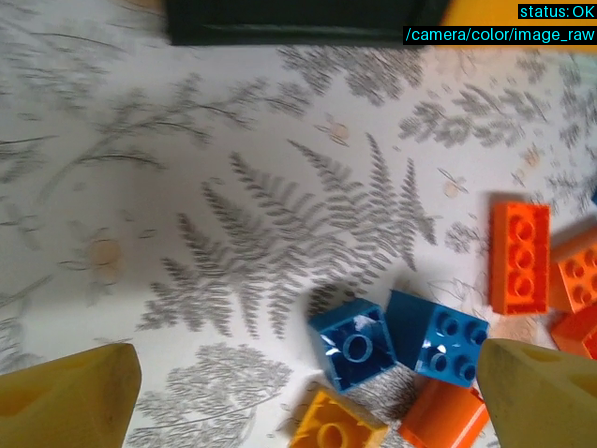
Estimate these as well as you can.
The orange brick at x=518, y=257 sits 0.211 metres from the camera.
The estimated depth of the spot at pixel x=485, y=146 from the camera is 0.214 metres.
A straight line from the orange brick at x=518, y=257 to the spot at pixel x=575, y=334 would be 0.056 metres long.
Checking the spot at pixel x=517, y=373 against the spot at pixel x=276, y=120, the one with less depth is the spot at pixel x=517, y=373.
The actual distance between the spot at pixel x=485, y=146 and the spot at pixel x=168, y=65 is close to 0.179 metres.
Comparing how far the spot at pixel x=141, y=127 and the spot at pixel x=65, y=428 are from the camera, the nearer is the spot at pixel x=65, y=428.
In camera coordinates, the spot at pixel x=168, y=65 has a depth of 0.166 metres.
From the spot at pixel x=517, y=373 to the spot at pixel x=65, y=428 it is 0.091 metres.
